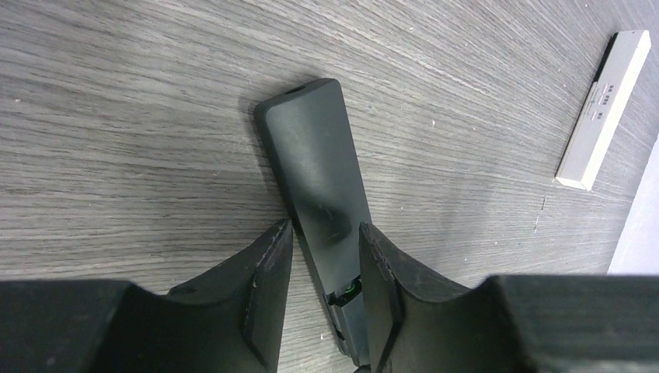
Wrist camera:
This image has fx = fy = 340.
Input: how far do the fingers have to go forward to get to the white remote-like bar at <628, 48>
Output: 0.216 m from the fingertips.
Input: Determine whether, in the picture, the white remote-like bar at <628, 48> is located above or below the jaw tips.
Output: The white remote-like bar at <628, 48> appears above the jaw tips in the picture.
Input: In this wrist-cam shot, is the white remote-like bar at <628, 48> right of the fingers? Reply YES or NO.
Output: YES
